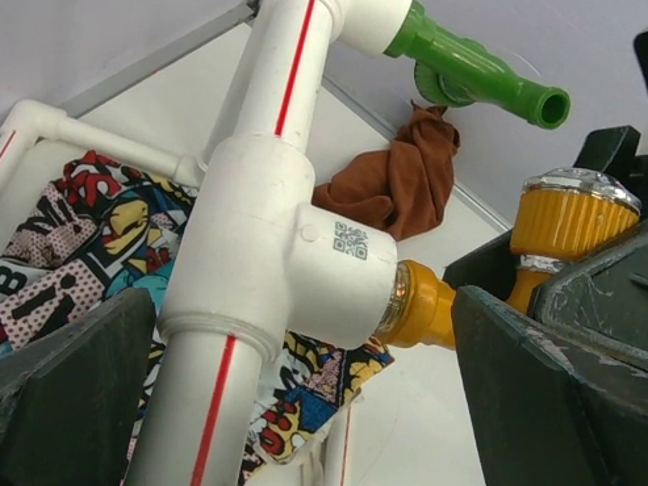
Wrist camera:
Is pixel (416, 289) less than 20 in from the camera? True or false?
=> true
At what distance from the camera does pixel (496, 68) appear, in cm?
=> Estimated at 26.8 cm.
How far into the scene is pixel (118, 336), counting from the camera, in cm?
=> About 12.0 cm from the camera.
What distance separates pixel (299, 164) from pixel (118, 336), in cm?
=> Somewhere around 7.6 cm.
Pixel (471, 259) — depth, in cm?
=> I'd say 21.0 cm.
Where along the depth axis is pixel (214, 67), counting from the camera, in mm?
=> Around 728 mm.
